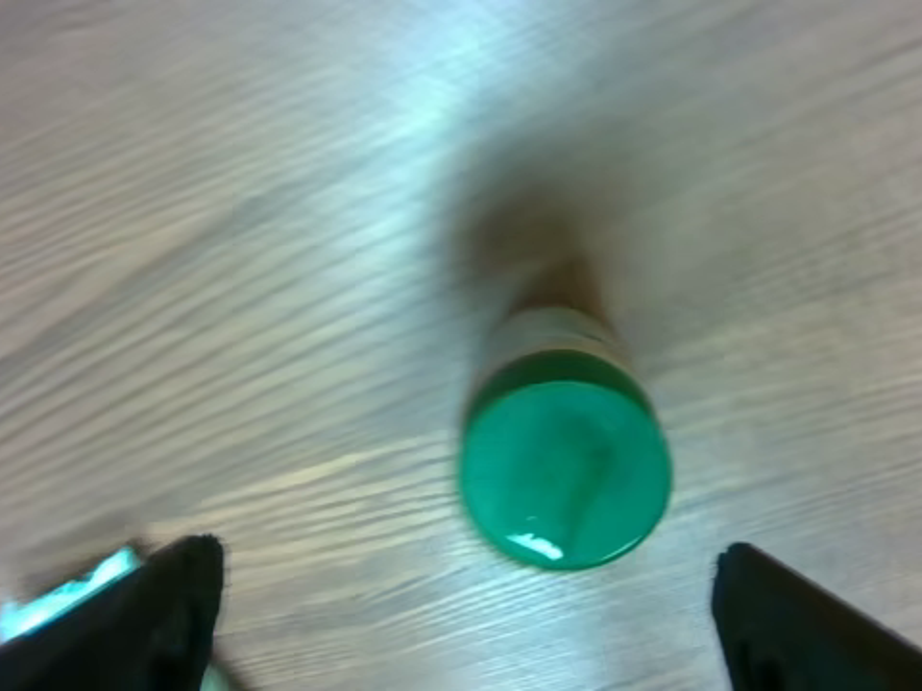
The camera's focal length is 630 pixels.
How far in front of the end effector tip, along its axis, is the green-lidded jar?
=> 3.1 in.
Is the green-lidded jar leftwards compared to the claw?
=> No.
